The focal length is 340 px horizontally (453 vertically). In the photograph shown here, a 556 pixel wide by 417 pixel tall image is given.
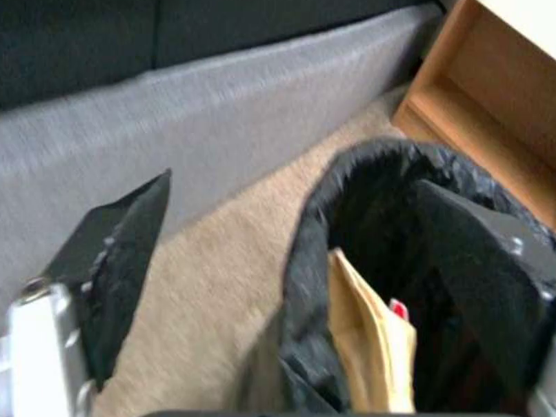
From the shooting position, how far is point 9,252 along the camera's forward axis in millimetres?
265

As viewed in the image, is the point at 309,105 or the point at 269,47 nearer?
the point at 269,47

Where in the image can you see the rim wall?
[301,277]

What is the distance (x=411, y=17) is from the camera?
766 millimetres

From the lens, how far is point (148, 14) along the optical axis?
0.902ft

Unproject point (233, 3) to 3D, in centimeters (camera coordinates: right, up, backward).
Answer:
(-4.7, 16.1, -34.2)

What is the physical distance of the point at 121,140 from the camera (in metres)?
0.290

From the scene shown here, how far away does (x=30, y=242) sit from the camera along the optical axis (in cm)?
27.7

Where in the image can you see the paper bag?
[372, 351]

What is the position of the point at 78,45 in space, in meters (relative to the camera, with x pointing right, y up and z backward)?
(-0.151, 0.092, -0.242)

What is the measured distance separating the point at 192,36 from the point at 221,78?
52 millimetres

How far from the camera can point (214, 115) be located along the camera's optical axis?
1.224 feet

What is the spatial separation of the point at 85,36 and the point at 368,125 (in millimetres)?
676

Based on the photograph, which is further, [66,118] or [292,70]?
[292,70]

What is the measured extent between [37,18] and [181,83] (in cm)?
13.5

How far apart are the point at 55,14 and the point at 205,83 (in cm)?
15.4

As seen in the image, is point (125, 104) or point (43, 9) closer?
point (43, 9)

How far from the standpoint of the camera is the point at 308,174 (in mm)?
632

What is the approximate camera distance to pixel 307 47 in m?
0.482
